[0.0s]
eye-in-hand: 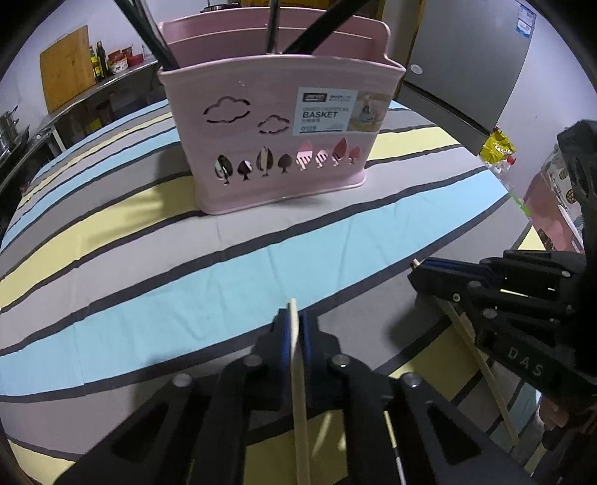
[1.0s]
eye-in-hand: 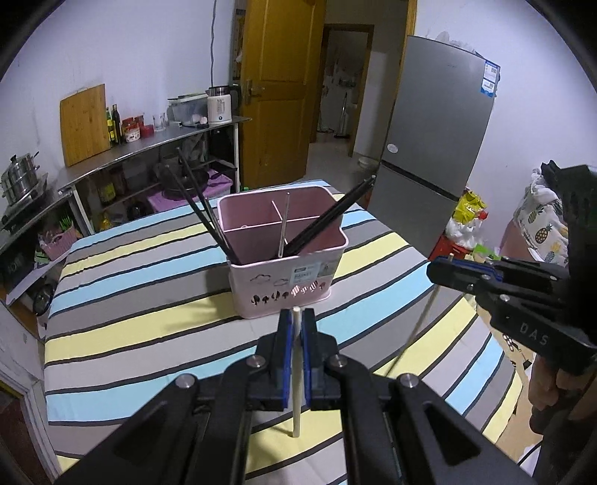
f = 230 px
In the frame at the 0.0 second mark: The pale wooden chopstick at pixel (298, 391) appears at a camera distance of 99mm.
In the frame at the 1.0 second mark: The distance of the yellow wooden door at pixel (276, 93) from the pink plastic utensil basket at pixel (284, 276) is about 1670mm.
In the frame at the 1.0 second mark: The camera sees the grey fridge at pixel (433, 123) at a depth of 828mm.
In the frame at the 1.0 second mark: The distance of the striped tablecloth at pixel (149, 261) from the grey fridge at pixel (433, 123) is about 1234mm.
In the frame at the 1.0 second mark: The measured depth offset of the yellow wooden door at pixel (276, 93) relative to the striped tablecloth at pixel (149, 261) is 1034mm.
